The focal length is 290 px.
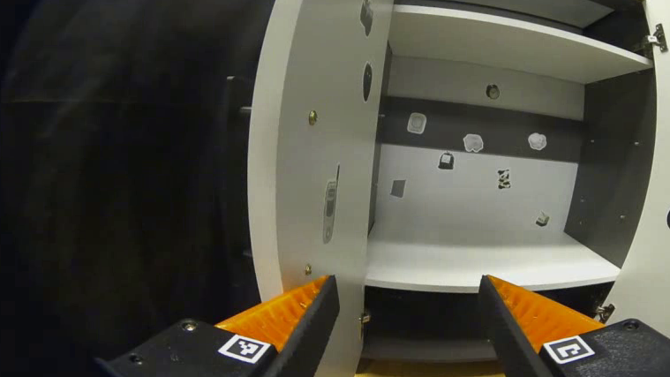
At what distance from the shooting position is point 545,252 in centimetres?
43.5

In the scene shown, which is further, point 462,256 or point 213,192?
point 213,192

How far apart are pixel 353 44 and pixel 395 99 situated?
46.9 centimetres

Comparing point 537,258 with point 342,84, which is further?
point 537,258

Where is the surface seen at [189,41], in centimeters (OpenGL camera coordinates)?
(-40.2, 38.7, -55.5)

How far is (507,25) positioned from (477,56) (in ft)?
0.611

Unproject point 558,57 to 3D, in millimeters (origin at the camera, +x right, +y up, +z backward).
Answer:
(417, 284, -360)

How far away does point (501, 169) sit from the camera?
57.7 cm

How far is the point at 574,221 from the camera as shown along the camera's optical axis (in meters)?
0.485

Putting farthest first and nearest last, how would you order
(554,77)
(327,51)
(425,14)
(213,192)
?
(213,192) > (554,77) > (425,14) > (327,51)

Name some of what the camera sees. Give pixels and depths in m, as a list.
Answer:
- open cabinet (495, 263): 0.420 m

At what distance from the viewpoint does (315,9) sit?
10.9cm

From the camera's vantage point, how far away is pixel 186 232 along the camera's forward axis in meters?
0.704

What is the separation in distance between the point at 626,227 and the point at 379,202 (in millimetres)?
556

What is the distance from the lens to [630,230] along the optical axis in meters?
0.280

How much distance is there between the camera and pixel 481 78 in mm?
542

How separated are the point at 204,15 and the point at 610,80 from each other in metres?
1.014

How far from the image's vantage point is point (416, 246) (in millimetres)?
512
